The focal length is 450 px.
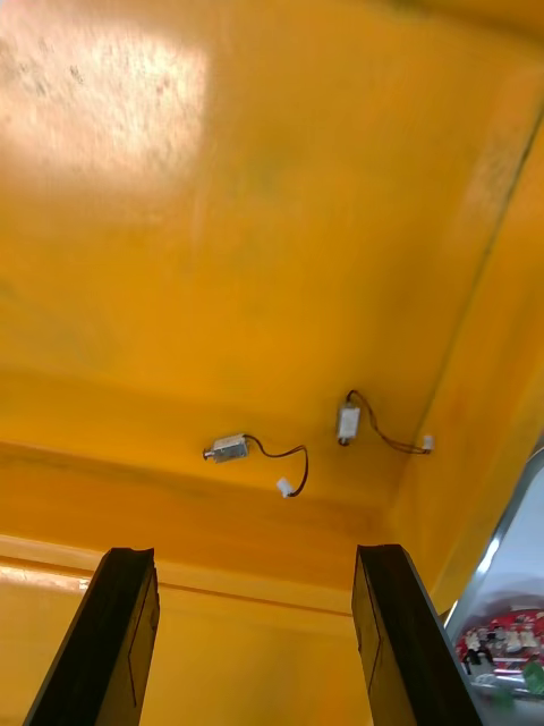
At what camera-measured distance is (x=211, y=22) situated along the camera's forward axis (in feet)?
0.647

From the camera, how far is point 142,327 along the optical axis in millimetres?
248

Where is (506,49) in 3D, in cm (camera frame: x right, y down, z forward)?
(11.2, -13.8, 20.1)

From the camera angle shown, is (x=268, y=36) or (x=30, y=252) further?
(x=30, y=252)

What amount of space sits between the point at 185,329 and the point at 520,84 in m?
0.203

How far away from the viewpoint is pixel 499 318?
8.52 inches

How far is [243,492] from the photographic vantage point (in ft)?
0.927

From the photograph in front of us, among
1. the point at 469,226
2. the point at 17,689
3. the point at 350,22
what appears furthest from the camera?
the point at 17,689

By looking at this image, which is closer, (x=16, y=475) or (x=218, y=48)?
(x=218, y=48)

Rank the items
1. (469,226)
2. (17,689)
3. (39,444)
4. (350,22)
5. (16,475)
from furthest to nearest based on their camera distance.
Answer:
(17,689)
(39,444)
(16,475)
(469,226)
(350,22)

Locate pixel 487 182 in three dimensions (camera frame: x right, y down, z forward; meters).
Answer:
(0.113, -0.085, 0.221)

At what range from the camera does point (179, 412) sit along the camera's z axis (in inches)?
10.51

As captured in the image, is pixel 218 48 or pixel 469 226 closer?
pixel 218 48

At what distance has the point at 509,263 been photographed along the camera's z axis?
0.709 feet

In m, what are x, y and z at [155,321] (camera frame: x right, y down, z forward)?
(-0.058, -0.017, 0.247)

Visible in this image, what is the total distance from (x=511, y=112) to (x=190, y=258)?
171mm

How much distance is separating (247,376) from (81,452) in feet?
0.385

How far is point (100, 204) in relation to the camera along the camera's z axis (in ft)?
0.737

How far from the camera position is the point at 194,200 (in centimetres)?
22.4

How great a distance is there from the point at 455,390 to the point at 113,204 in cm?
20.5

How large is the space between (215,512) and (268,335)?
110 millimetres

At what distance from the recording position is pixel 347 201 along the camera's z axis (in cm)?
22.4

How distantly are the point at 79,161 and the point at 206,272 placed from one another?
8.2 centimetres
